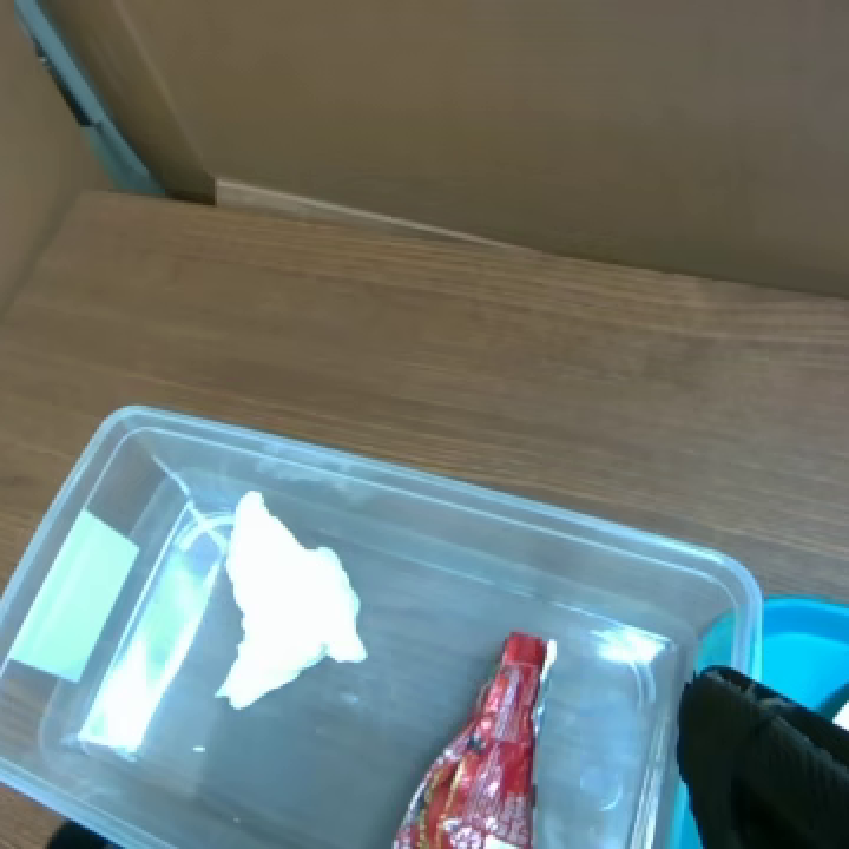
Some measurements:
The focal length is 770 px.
(1) Compared with the jaws, is the red snack wrapper at (470, 812) on the left or the right? Use a full sentence.
Solution: To line up with the red snack wrapper at (470, 812), the gripper must shift right.
(2) I need to line up with the white tissue wad at (293, 590). How far sideways? Use a full sentence.
Solution: The off-center distance of the white tissue wad at (293, 590) from the gripper centerline is 1.2 cm to the left.
(3) Measure how far the red snack wrapper at (470, 812) sits above or below the gripper's centerline in the wrist view. Use a full sentence.
Solution: From the hand camera's perspective, the red snack wrapper at (470, 812) is offset from the gripper centerline by 23.5 cm down.
